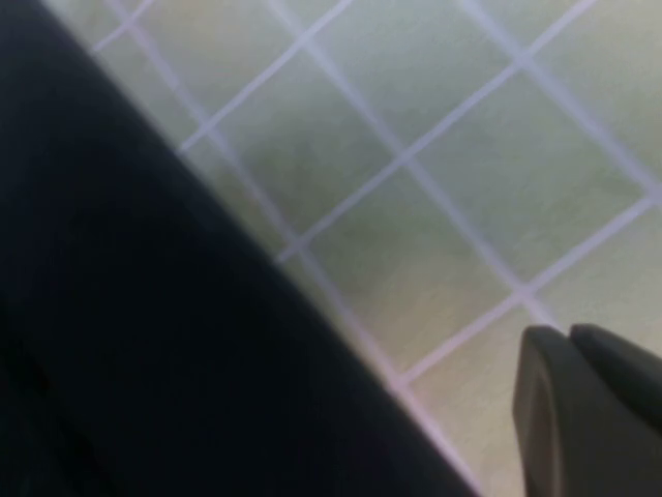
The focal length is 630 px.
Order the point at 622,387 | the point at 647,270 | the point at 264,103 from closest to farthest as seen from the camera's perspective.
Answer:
the point at 622,387 < the point at 647,270 < the point at 264,103

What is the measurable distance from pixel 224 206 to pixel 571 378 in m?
0.13

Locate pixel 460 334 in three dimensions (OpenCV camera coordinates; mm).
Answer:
(35, 20, 169)

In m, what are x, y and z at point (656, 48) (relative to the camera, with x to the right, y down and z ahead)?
(0.086, -0.056, 0.166)

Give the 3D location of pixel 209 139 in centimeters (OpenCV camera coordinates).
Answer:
(-3.8, -3.9, 19.8)

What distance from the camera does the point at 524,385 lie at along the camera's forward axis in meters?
0.11

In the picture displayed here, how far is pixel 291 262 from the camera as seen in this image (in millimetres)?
185

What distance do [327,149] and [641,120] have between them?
8.5 cm

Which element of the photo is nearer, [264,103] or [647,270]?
[647,270]

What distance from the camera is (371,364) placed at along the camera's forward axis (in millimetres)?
174

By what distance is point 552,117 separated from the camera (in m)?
0.17

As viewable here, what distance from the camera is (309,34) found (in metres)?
0.20

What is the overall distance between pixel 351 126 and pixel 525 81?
50 millimetres

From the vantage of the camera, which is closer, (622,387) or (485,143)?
(622,387)

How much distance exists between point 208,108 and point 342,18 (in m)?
0.05

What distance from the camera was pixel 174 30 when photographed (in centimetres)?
20.8

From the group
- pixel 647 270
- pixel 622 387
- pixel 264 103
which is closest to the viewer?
pixel 622 387

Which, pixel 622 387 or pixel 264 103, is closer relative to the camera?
pixel 622 387

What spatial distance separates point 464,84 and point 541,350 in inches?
4.05

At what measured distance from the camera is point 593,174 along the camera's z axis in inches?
6.51

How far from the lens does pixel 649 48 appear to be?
166mm

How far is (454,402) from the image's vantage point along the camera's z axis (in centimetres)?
16.7

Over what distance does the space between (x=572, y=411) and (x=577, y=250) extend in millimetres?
105
